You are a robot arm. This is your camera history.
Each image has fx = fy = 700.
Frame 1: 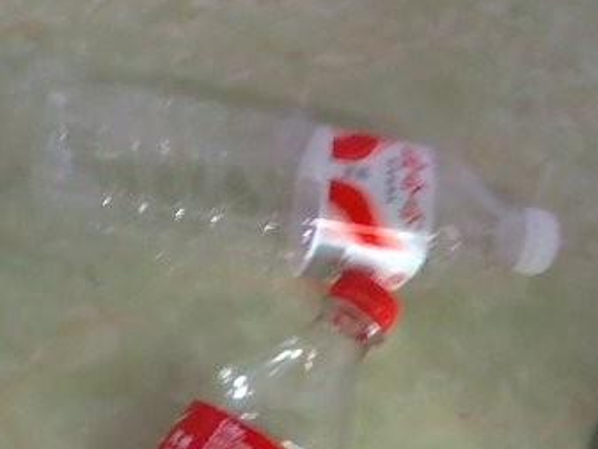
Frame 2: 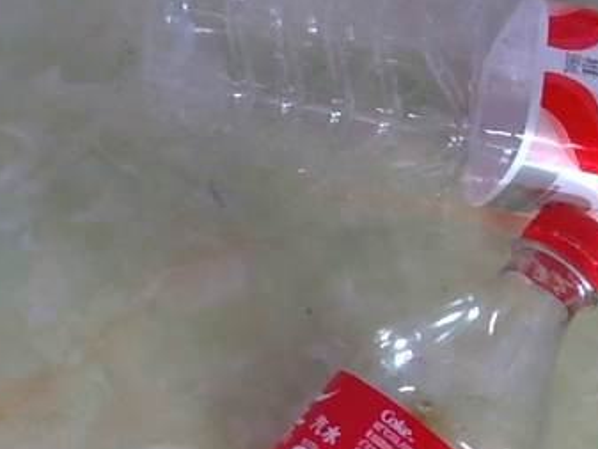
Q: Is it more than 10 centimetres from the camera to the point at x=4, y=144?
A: yes
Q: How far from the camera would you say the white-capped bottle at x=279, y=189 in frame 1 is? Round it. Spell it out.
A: thirty-five centimetres
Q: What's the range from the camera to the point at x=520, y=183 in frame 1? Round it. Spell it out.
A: thirty-eight centimetres
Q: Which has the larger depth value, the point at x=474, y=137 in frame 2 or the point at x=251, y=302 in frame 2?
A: the point at x=251, y=302 in frame 2
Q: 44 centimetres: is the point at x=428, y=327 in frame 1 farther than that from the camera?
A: no
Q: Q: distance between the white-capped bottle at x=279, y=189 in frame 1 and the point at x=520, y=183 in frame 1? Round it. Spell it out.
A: fourteen centimetres
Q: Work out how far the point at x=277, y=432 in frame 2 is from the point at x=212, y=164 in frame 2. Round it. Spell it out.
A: nine centimetres
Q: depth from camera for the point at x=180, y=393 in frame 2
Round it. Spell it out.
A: twenty-two centimetres
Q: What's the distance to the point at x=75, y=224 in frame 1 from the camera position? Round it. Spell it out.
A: thirty-two centimetres
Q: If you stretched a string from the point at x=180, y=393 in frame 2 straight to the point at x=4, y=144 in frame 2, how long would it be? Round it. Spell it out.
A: ten centimetres
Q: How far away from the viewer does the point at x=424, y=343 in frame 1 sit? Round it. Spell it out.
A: thirty-three centimetres
